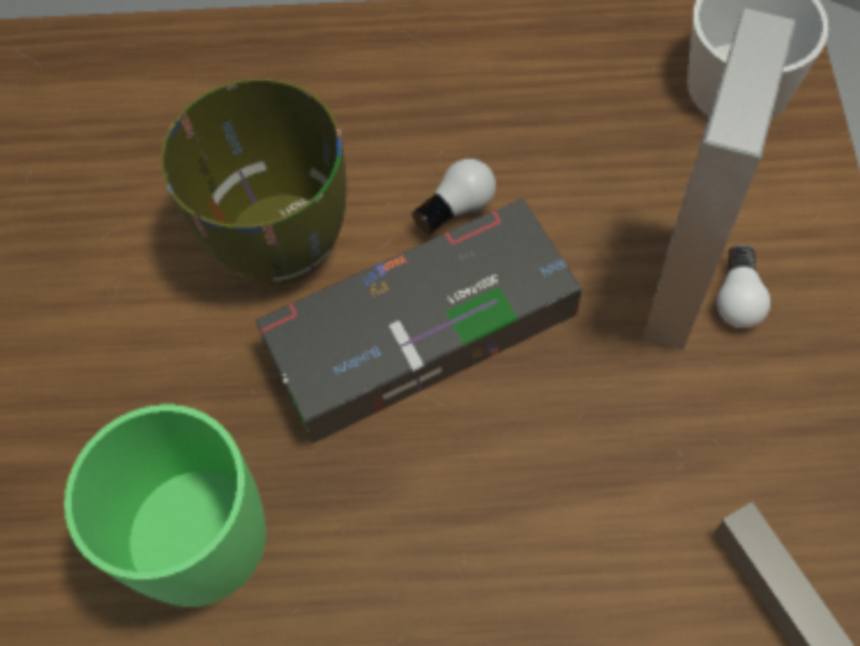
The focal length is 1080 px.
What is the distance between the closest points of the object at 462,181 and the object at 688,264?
3 inches
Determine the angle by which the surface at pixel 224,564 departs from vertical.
2 deg
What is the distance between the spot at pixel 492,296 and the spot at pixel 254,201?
5 inches
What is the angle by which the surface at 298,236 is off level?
87 deg
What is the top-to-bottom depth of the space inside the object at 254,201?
3 inches
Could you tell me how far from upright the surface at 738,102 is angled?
90 deg
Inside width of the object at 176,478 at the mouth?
2 inches
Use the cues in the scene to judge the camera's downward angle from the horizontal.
64 deg
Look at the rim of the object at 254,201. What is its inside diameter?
3 inches
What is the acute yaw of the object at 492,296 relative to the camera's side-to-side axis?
27 deg
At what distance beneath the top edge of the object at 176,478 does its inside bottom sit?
2 inches
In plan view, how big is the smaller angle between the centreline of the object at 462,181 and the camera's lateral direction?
42 deg
